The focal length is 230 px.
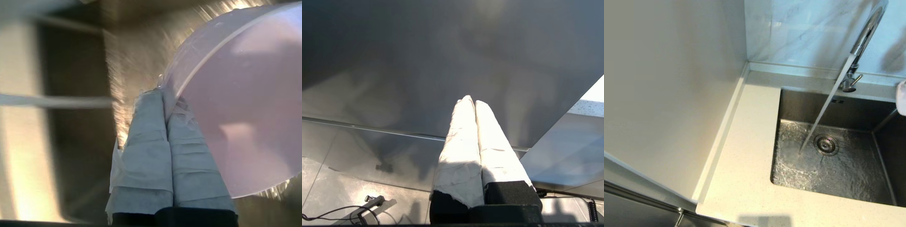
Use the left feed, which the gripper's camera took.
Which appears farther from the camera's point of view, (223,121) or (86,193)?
(86,193)

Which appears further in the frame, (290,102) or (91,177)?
(91,177)

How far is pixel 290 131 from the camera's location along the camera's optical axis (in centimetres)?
19.4

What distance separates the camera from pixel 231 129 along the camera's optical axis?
0.681 ft

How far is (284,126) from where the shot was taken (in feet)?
0.64

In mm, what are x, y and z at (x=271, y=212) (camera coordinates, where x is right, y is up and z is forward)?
(223, -184, 435)

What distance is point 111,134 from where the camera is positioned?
54.6cm

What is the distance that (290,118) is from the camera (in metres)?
0.19

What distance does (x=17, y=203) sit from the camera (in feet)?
1.74

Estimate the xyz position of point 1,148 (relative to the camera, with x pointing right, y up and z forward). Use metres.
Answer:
(-0.342, -0.080, 0.506)

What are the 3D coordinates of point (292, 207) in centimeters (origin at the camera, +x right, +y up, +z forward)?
(26.0, -17.1, 43.0)

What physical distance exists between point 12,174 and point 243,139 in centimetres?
52.4

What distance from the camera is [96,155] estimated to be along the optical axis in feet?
1.69

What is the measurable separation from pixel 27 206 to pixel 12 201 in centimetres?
3.9

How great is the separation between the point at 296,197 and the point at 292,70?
36.0 centimetres

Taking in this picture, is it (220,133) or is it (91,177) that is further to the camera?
(91,177)

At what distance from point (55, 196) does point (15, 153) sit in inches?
5.65

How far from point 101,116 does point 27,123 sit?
159 millimetres

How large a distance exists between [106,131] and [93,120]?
1.80 inches

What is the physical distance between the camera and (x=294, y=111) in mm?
190

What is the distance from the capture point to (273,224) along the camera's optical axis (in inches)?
16.78
